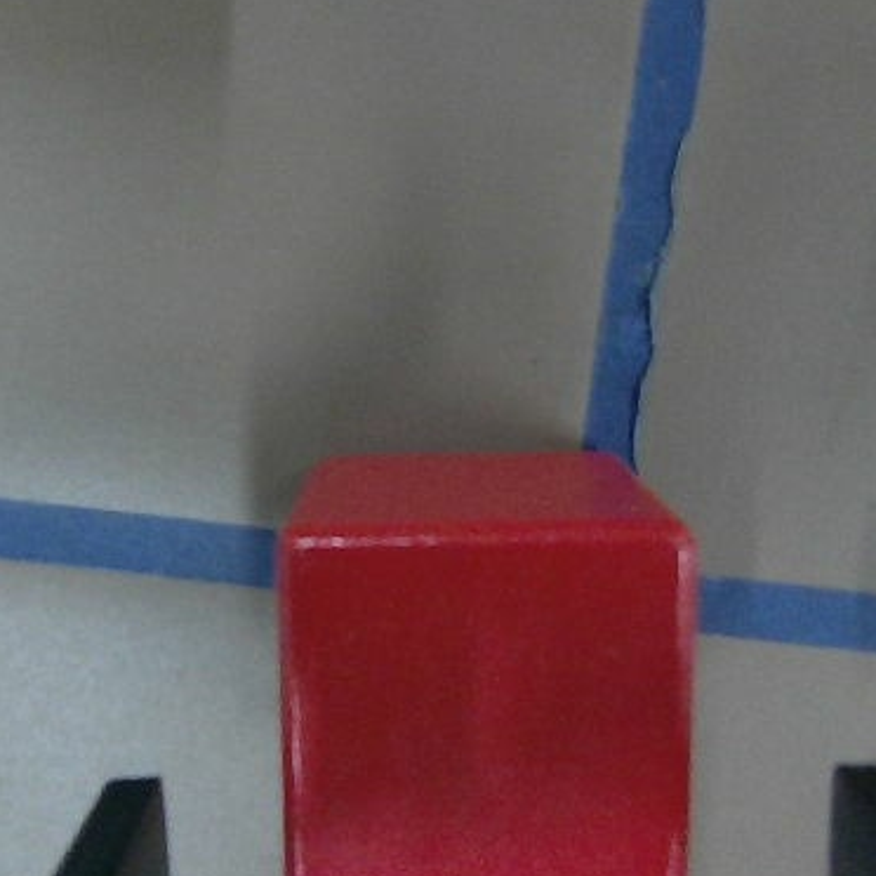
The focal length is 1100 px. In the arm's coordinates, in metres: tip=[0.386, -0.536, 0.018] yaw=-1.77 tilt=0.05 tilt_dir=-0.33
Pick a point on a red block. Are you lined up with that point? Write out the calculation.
Red block: at (486, 611)
Where the gripper would land: (490, 794)
Gap right in the picture ≈ -0.001 m
Gap up in the picture ≈ 0.035 m
Picture right, in the arm's axes = (cos(yaw), sin(yaw)) = (cos(-1.77), sin(-1.77)) = (-0.198, -0.980)
Picture up, in the arm's axes = (-sin(yaw), cos(yaw)) = (0.980, -0.198)
Move = gap right * picture right + gap up * picture up = -0.001 * (-0.198, -0.980) + 0.035 * (0.980, -0.198) = (0.034, -0.006) m
Goal = tip + move = (0.386, -0.536) + (0.034, -0.006) = (0.420, -0.542) m
Distance to move = sqrt(0.034^2 + (-0.006)^2) = 0.035 m
Lined up (within 0.02 m)? 0.035 >= 0.02, so no
